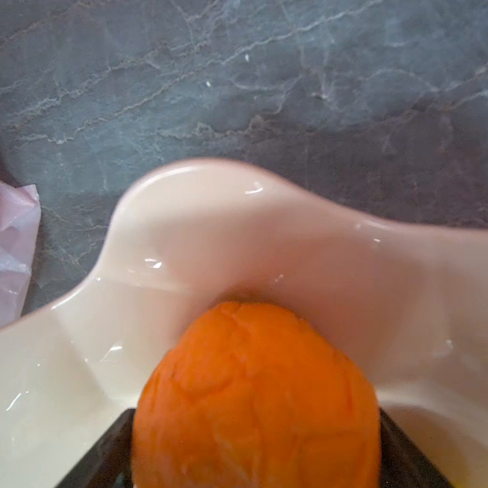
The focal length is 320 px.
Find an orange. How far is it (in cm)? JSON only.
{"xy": [257, 414], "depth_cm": 6.8}
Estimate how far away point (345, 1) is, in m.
0.119
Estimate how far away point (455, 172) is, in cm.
11.8
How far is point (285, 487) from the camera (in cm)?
6.4
